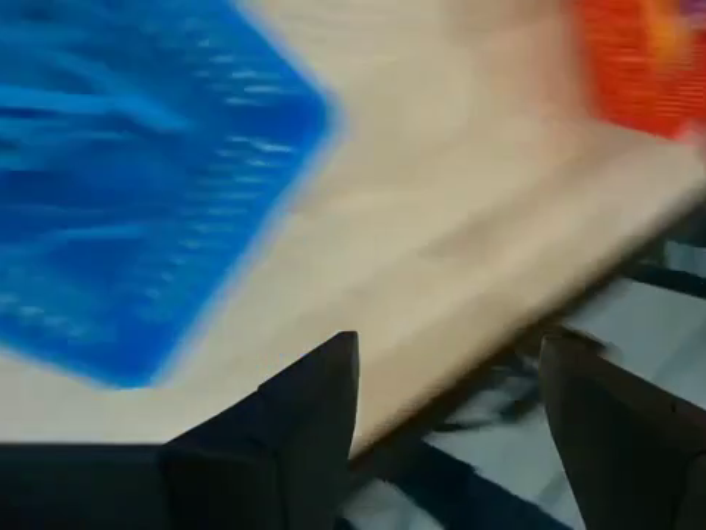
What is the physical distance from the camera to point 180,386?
0.805ft

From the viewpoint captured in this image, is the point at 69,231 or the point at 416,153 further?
the point at 416,153

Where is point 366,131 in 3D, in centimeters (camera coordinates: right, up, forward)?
(0.8, 7.3, 26.2)

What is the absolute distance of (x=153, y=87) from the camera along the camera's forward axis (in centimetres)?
19.2

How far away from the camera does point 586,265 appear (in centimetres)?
39.7

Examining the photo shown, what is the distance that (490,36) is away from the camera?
0.289 m

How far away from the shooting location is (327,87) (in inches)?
9.53

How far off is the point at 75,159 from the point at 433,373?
0.245 m

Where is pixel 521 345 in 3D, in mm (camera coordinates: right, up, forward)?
(130, -62, 356)

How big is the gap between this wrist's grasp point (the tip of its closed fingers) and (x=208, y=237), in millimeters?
124

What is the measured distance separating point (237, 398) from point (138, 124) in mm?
147

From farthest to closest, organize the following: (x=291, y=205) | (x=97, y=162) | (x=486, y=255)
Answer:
(x=486, y=255) → (x=291, y=205) → (x=97, y=162)

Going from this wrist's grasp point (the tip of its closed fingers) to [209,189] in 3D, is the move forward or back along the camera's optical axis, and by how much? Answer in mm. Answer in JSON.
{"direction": "forward", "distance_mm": 102}

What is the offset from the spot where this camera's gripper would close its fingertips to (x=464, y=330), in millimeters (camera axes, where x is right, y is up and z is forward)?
(60, -27, 234)

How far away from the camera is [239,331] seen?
254 millimetres

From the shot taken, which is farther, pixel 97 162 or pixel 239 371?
pixel 239 371

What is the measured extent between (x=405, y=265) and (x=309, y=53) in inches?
5.32

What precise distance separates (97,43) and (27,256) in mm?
82

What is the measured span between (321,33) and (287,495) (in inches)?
8.74

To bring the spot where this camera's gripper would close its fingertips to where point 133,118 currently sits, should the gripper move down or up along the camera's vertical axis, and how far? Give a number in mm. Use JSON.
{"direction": "up", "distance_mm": 77}

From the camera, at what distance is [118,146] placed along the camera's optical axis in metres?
0.192

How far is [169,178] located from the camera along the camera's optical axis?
0.672ft

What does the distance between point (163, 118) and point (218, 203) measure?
0.127 ft

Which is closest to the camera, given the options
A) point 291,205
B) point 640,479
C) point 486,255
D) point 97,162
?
point 640,479

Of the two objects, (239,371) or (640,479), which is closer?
(640,479)

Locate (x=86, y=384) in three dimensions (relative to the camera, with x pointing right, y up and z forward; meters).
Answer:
(-0.117, -0.053, 0.221)

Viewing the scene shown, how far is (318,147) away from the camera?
0.189 meters
